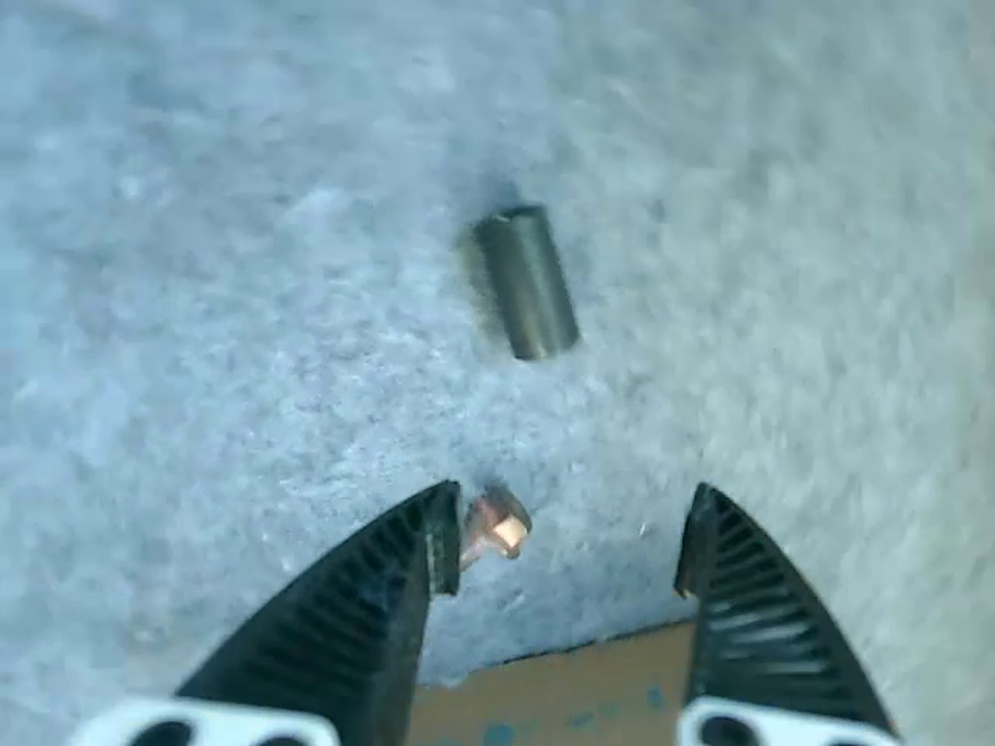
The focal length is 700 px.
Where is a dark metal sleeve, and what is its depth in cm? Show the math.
Location: (513, 237)
Edge pixels: (506, 211), (552, 354)
Span in pixels = sqrt((552 - 506)^2 + (354 - 211)^2) = 150 px
True span: about 3.6 cm
Distance from the camera = focal length * true span / span in pixels = 700 * 3.6 / 150 = 16.8 cm
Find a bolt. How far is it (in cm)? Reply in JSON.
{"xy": [499, 524], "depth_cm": 18.2}
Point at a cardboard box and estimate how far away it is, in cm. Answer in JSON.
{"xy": [613, 692], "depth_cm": 20.0}
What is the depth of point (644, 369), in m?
0.195
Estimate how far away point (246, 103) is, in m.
0.152
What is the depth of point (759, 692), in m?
0.081
